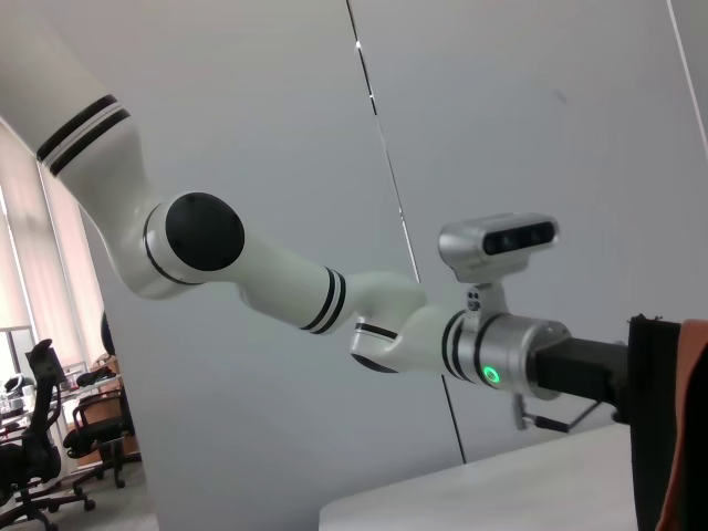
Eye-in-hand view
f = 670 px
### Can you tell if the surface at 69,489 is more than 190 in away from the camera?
no

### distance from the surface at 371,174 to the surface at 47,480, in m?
3.19 m

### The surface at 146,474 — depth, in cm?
86 cm

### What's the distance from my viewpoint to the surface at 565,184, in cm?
86 cm

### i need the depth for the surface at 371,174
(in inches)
34 in

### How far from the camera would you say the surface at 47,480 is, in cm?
337 cm

